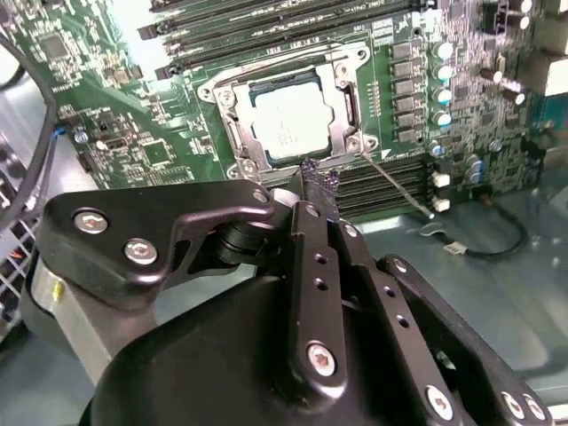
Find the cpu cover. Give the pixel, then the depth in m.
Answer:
(343, 99), 0.209 m

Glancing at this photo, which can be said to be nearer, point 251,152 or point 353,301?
point 353,301

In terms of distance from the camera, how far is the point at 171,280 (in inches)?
3.67

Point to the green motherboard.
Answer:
(115, 115)

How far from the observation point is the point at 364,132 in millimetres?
227

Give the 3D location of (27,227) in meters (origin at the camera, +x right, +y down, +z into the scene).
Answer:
(-0.187, 0.012, 0.255)

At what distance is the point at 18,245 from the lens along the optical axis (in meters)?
0.245

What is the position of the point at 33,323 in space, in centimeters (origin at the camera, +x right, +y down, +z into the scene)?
(-5.9, 2.6, 8.2)

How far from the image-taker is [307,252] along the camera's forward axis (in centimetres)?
9.2

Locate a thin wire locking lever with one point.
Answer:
[398, 185]

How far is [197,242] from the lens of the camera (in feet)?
0.322

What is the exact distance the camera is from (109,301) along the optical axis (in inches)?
2.68

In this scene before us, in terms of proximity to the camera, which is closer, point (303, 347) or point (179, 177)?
point (303, 347)

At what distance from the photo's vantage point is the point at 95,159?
234 mm

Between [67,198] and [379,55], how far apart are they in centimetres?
18.4

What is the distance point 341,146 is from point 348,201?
0.045 m

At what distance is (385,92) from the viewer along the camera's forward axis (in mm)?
213

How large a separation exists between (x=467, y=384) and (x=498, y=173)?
20.4cm

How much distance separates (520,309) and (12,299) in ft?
1.013

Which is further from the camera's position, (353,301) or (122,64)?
(122,64)
